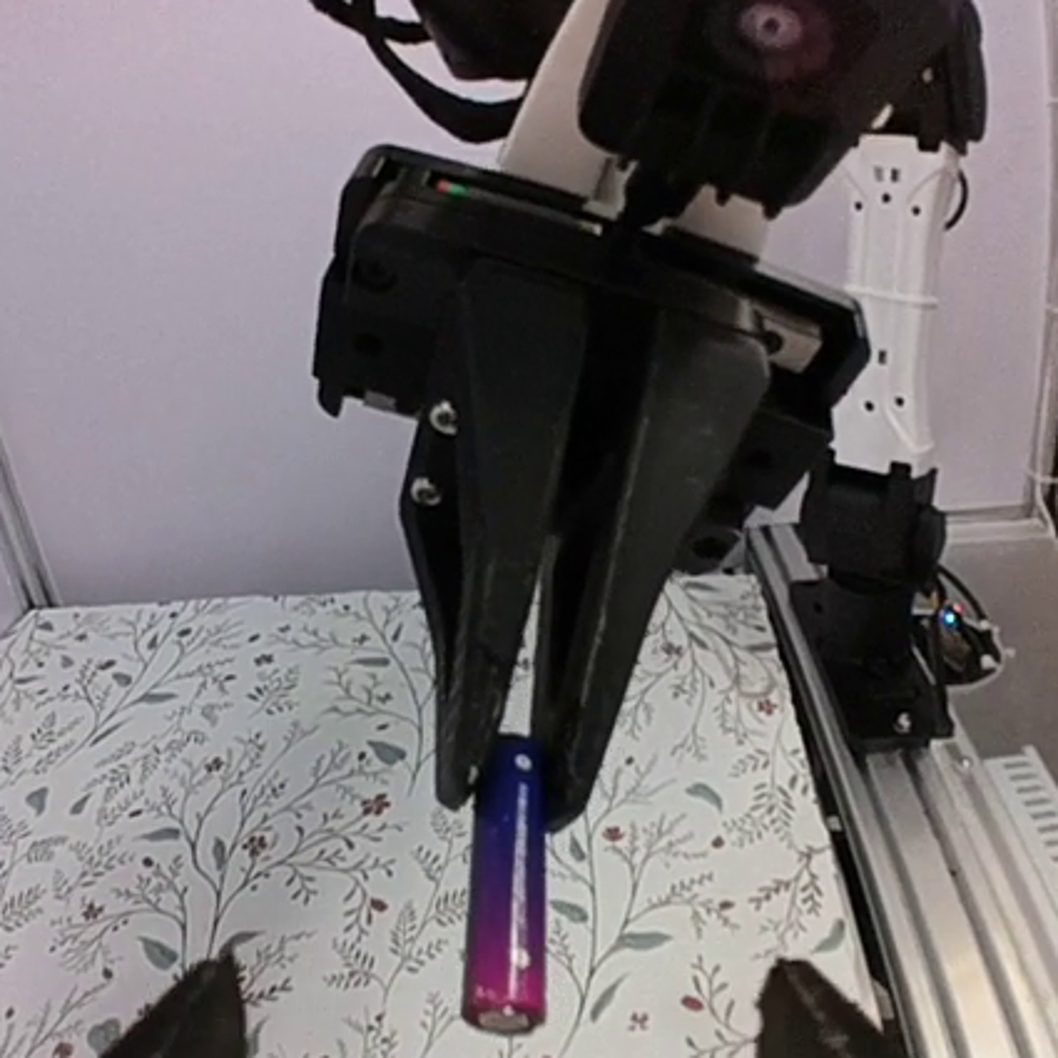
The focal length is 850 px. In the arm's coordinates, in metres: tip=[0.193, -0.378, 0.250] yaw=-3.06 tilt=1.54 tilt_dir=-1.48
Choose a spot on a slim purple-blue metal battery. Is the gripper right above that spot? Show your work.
Slim purple-blue metal battery: pixel (501, 1001)
Going straight down, the gripper lands at: (501, 1003)
Gap right in the image ≈ 0.001 m
Gap up in the image ≈ -0.003 m
Image right, in the arm's axes = (cos(yaw), sin(yaw)) = (cos(-3.06), sin(-3.06)) = (-0.997, -0.082)
Image up, in the arm's axes = (-sin(yaw), cos(yaw)) = (0.082, -0.997)
Move = gap right × image right + gap up × image up = 0.001 × (-0.997, -0.082) + (-0.003) × (0.082, -0.997) = (-0.001, 0.003) m
Goal = tip + move = (0.193, -0.378) + (-0.001, 0.003) = (0.192, -0.375) m
Distance to move = √((-0.001)² + 0.003²) = 0.003 m
Lined up (within 0.02 m)? 0.003 < 0.02, so yes
